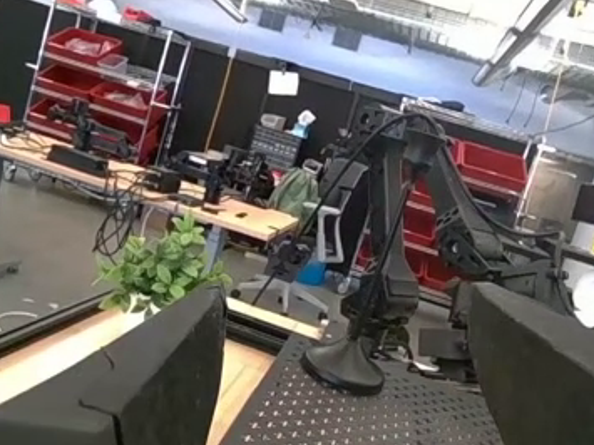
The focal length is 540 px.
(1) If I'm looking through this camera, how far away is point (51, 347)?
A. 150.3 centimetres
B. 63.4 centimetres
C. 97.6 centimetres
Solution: B.
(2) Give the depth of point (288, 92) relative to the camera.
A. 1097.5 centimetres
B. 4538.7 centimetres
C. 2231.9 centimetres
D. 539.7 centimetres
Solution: D.
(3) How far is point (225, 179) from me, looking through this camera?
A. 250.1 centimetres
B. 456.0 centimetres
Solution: A.
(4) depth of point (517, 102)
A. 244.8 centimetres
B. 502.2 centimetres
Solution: B.
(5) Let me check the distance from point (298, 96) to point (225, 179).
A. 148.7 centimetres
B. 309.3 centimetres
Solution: B.
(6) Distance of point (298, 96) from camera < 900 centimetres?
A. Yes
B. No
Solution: A.
